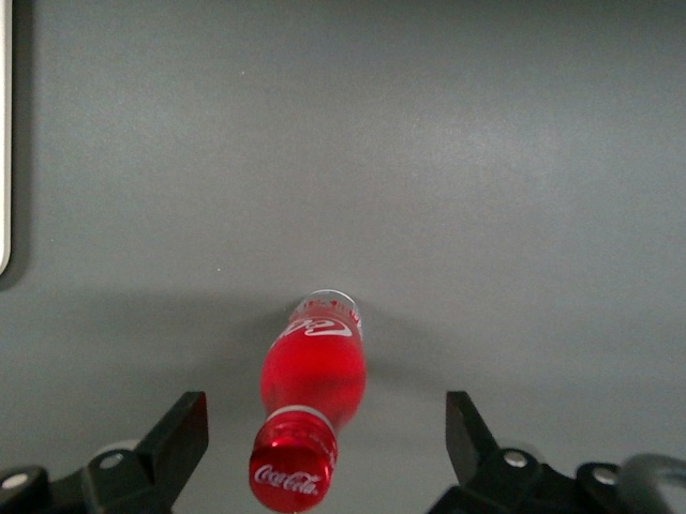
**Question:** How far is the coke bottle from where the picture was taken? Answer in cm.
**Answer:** 13.4 centimetres

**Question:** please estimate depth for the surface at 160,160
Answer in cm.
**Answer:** 29.8 centimetres

